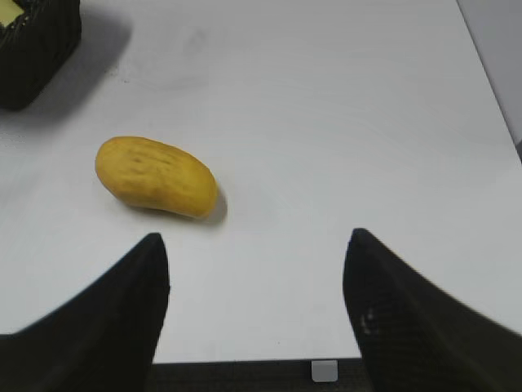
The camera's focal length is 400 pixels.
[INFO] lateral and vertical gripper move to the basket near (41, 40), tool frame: Left 20 centimeters and up 4 centimeters.
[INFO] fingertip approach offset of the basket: 32 centimeters.
